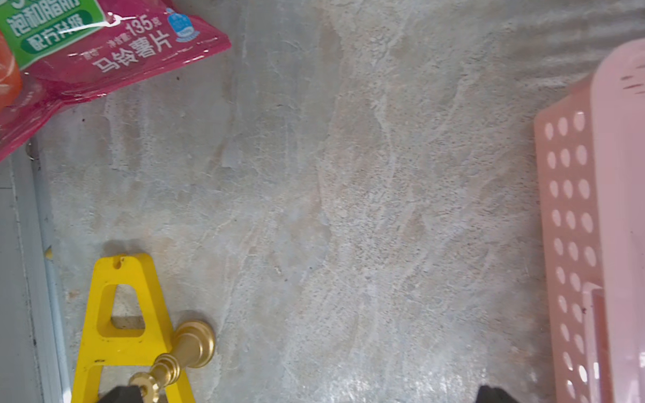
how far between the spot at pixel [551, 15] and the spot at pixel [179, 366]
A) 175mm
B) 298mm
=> B
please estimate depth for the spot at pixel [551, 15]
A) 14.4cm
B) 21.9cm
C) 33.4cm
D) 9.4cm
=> B
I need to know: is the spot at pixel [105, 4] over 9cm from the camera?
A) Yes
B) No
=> A
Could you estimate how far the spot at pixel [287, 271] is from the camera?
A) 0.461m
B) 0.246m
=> B
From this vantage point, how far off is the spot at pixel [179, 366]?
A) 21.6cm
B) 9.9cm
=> A
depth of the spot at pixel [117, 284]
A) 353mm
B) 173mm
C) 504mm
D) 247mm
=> D
